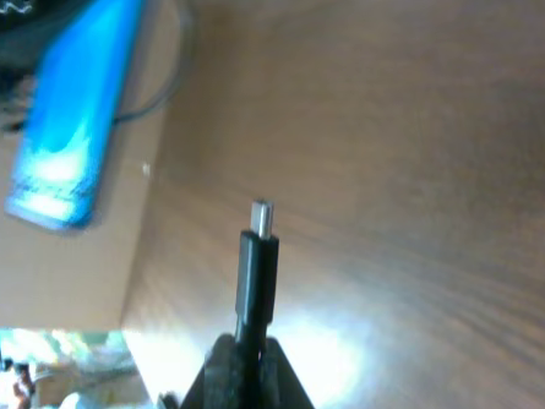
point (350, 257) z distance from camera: 35.7 cm
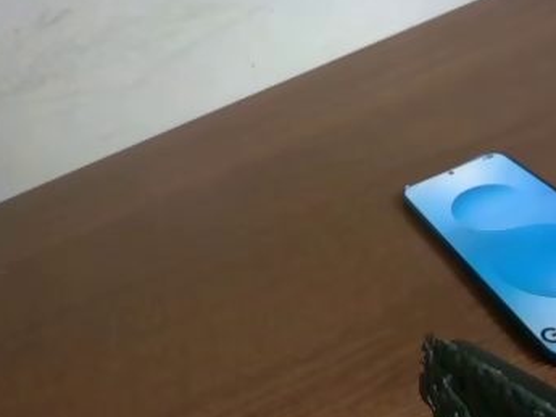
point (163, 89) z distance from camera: 59.0 cm
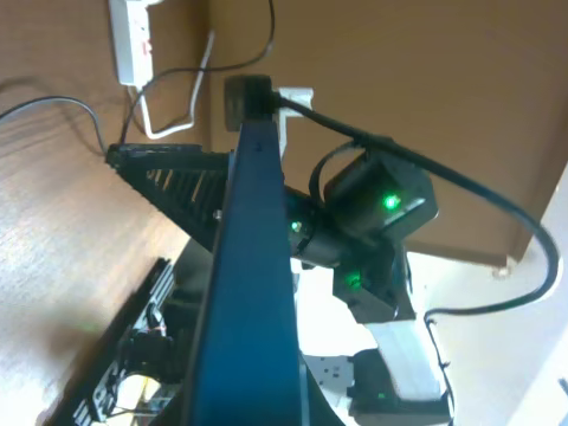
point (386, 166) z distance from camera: 26.8 cm
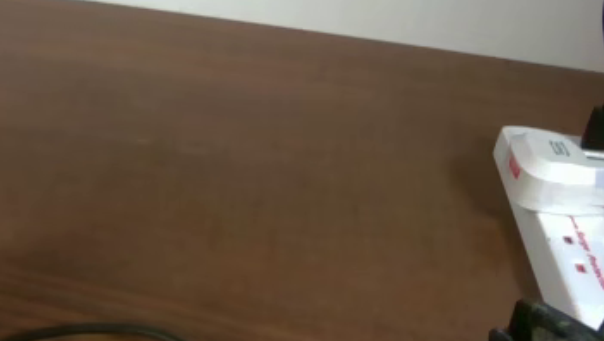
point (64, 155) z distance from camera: 37.6 cm
